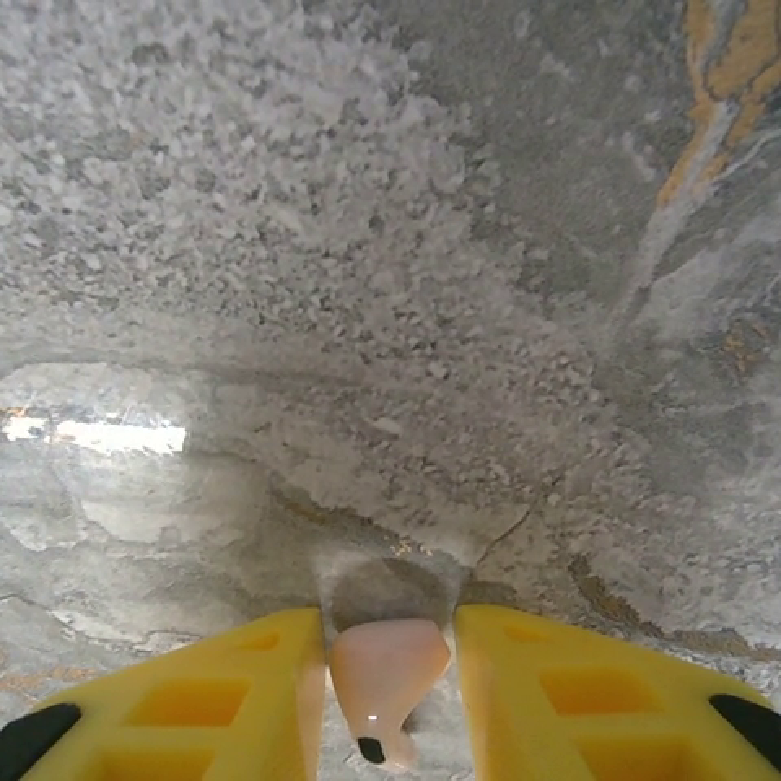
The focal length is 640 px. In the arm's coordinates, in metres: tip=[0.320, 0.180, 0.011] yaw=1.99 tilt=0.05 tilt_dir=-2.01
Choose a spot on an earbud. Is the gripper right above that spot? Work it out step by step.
Earbud: pixel (386, 663)
Going straight down, the gripper lands at: (393, 631)
Offset right in the image ≈ 0.000 m
Offset up in the image ≈ 0.002 m
Image right, in the arm's axes = (cos(yaw), sin(yaw)) = (cos(1.99), sin(1.99)) = (-0.407, 0.913)
Image up, in the arm's axes = (-sin(yaw), cos(yaw)) = (-0.913, -0.407)
Move = offset right × image right + offset up × image up = 0.000 × (-0.407, 0.913) + 0.002 × (-0.913, -0.407) = (-0.002, -0.001) m
Goal = tip + move = (0.320, 0.180) + (-0.002, -0.001) = (0.318, 0.179) m
Length of the move = √((-0.002)² + (-0.001)²) = 0.002 m
Lined up (within 0.02 m)? 0.002 < 0.02, so yes
